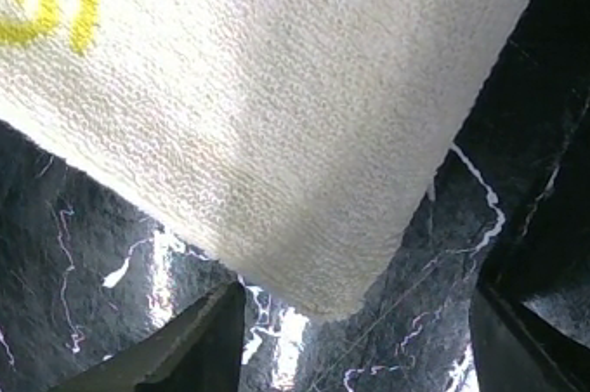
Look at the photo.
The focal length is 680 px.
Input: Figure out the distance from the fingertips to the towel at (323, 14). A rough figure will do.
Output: 6 centimeters
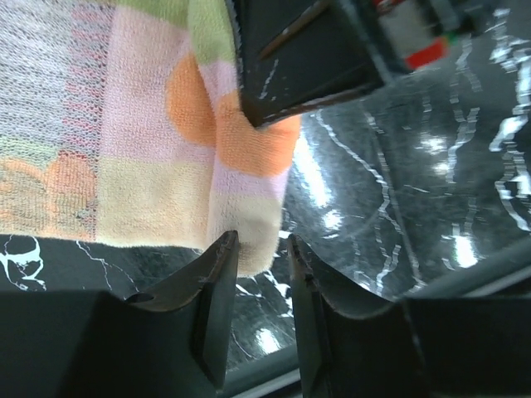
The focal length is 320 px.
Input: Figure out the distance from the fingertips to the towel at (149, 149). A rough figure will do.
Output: 7 centimeters
